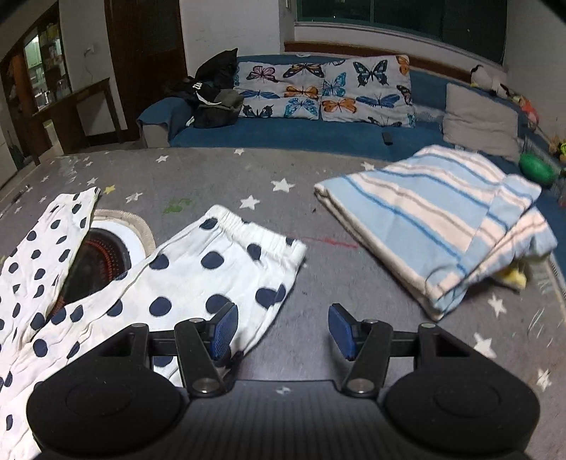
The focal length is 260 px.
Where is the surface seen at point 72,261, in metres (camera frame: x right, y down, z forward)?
(-0.254, 0.018, 0.247)

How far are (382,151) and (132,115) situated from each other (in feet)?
7.735

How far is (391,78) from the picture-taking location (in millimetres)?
1254

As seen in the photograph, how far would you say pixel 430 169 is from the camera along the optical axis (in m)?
0.256

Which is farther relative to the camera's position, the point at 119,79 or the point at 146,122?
the point at 119,79

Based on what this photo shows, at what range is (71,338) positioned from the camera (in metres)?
0.172

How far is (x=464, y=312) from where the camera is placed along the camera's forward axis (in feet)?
0.616

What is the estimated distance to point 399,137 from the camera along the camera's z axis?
49.11 inches

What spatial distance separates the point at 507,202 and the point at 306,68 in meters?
1.584

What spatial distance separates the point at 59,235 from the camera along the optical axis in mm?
274

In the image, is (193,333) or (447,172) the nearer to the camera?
(193,333)

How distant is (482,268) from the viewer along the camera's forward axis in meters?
0.167

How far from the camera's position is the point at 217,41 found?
1487mm

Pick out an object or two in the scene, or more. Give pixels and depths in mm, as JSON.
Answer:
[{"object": "folded blue-and-white striped garment", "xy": [435, 226], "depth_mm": 201}, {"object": "red-ringed heater", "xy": [99, 262], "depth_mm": 249}, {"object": "blue sofa", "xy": [318, 134], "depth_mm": 1220}]

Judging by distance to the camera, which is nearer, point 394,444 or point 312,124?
point 394,444

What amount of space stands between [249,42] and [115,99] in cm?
152.4

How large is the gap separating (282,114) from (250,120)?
0.189 m

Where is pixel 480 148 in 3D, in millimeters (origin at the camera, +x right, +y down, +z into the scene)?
(1214, -599, 1192)
